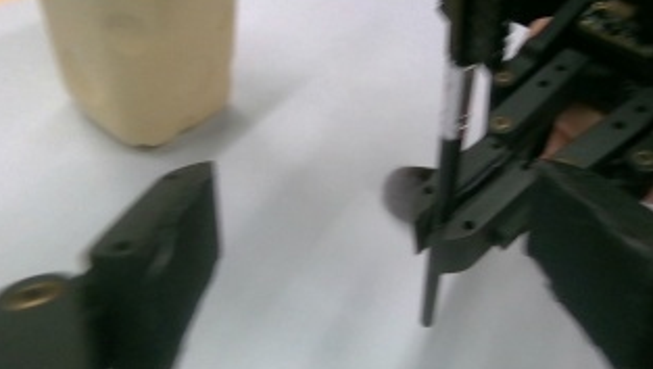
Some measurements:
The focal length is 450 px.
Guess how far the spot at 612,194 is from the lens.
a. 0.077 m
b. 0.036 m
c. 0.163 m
a
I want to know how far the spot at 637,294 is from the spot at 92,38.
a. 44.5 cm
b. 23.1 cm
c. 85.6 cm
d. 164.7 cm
b
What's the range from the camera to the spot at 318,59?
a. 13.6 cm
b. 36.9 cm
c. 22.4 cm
b
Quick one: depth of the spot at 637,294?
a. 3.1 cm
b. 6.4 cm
b
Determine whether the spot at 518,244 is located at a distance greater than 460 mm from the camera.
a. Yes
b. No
b
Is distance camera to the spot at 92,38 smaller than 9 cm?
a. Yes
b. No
b
